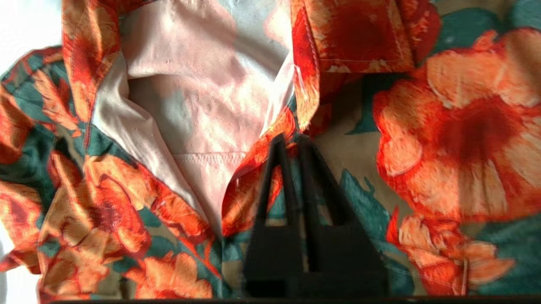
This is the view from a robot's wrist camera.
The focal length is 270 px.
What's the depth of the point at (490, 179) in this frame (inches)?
Depth: 5.7 in.

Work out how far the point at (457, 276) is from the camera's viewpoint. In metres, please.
Close to 0.161 m.

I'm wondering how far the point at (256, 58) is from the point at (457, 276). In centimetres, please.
About 18.6 cm apart.

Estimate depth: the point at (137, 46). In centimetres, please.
Depth: 21.2 cm.

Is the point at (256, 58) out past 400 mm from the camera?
no

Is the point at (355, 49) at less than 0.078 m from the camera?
no

